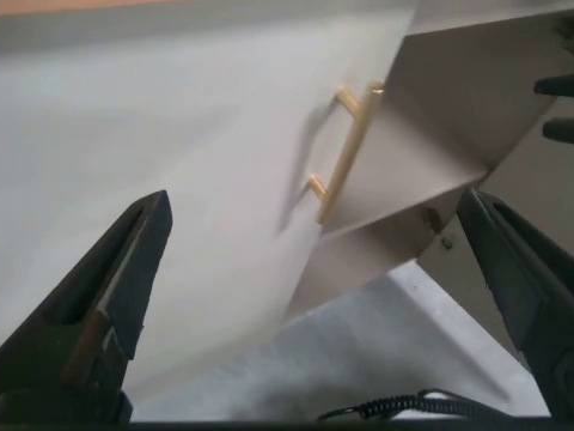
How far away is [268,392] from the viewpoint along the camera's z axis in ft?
2.537

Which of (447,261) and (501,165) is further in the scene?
(447,261)

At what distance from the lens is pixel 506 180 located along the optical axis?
25.44 inches

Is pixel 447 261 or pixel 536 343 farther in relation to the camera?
pixel 447 261

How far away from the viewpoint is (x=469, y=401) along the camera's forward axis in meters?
0.844

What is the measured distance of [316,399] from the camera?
2.584ft

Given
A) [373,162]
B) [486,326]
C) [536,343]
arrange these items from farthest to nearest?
[486,326]
[373,162]
[536,343]

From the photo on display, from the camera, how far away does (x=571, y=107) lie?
1.736 feet

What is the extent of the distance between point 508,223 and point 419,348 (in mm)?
876

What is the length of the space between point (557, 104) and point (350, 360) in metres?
0.611

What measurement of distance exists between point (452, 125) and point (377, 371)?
536mm

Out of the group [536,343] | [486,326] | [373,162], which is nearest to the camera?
[536,343]

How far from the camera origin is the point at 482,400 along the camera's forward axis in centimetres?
86.3

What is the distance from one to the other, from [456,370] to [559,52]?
689 millimetres

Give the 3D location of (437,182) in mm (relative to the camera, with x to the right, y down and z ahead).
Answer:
(240, -53, 622)

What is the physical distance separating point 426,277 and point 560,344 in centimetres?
97.3

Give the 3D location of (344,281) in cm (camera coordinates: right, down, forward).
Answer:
(12.0, 13.7, 80.4)

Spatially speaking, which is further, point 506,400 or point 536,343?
point 506,400

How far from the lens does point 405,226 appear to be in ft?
2.943

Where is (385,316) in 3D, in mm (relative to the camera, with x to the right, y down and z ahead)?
(234, 239, 919)

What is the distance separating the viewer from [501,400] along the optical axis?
2.877ft

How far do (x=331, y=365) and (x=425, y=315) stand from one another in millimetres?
279

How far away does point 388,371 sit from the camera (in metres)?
0.852
